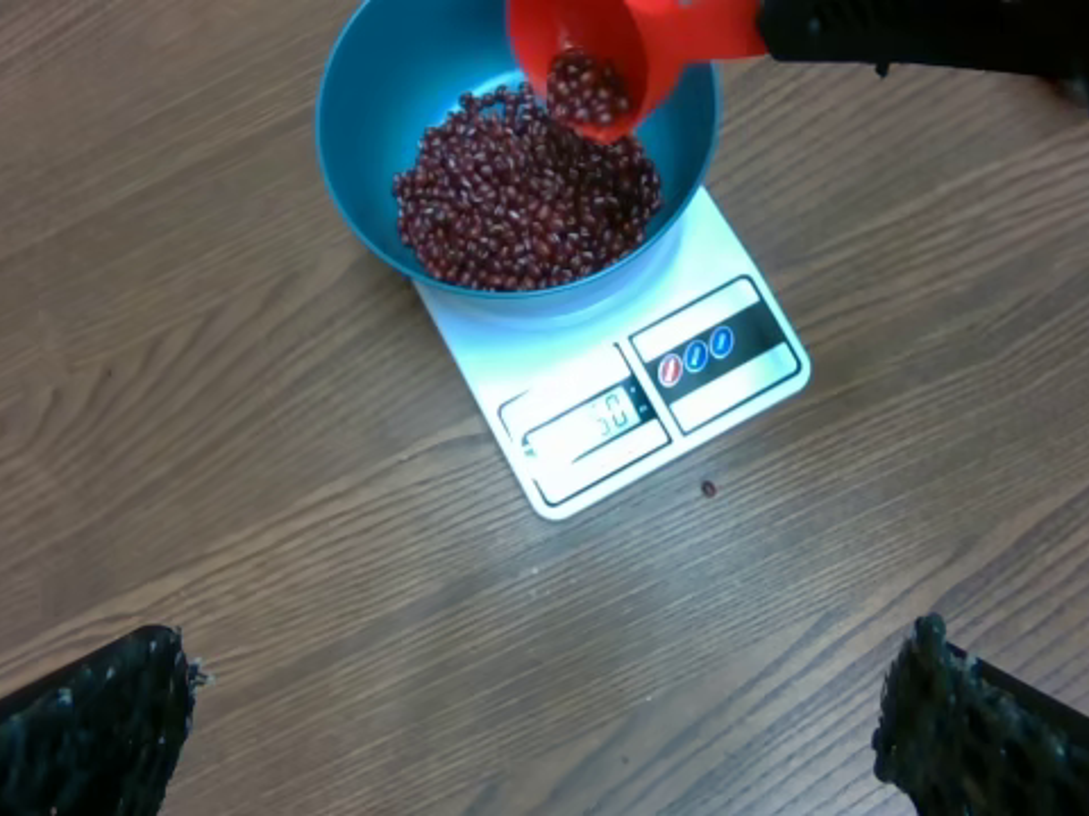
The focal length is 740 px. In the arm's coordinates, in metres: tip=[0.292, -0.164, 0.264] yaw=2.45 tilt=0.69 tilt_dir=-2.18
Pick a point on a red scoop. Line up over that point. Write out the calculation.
Red scoop: pixel (602, 64)
Spot straight below the gripper: (582, 608)
Error right in the picture ≈ 0.009 m
Error up in the picture ≈ 0.180 m
Picture right, in the arm's axes = (cos(yaw), sin(yaw)) = (cos(2.45), sin(2.45)) = (-0.770, 0.638)
Picture up, in the arm's axes = (-sin(yaw), cos(yaw)) = (-0.638, -0.770)
Move = error right · picture right + error up · picture up = 0.009 · (-0.770, 0.638) + 0.180 · (-0.638, -0.770) = (-0.122, -0.133) m
New position = tip + move = (0.292, -0.164) + (-0.122, -0.133) = (0.170, -0.297) m
Distance to move = √((-0.122)² + (-0.133)²) = 0.180 m
Lined up to begin with (within 0.02 m)? 0.180 ≥ 0.02, so no
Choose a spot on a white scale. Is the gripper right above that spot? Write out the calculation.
White scale: pixel (620, 361)
Spot straight below the gripper: (582, 608)
Error right in the picture ≈ 0.018 m
Error up in the picture ≈ 0.118 m
Picture right, in the arm's axes = (cos(yaw), sin(yaw)) = (cos(2.45), sin(2.45)) = (-0.770, 0.638)
Picture up, in the arm's axes = (-sin(yaw), cos(yaw)) = (-0.638, -0.770)
Move = error right · picture right + error up · picture up = 0.018 · (-0.770, 0.638) + 0.118 · (-0.638, -0.770) = (-0.089, -0.079) m
New position = tip + move = (0.292, -0.164) + (-0.089, -0.079) = (0.203, -0.243) m
Distance to move = √((-0.089)² + (-0.079)²) = 0.119 m
Lined up (within 0.02 m)? 0.119 ≥ 0.02, so no
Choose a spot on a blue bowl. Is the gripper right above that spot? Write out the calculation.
Blue bowl: pixel (516, 139)
Spot straight below the gripper: (582, 608)
Error right in the picture ≈ -0.032 m
Error up in the picture ≈ 0.220 m
Picture right, in the arm's axes = (cos(yaw), sin(yaw)) = (cos(2.45), sin(2.45)) = (-0.770, 0.638)
Picture up, in the arm's axes = (-sin(yaw), cos(yaw)) = (-0.638, -0.770)
Move = error right · picture right + error up · picture up = -0.032 · (-0.770, 0.638) + 0.220 · (-0.638, -0.770) = (-0.116, -0.190) m
New position = tip + move = (0.292, -0.164) + (-0.116, -0.190) = (0.176, -0.354) m
Distance to move = √((-0.116)² + (-0.190)²) = 0.223 m
Lined up (within 0.02 m)? 0.223 ≥ 0.02, so no
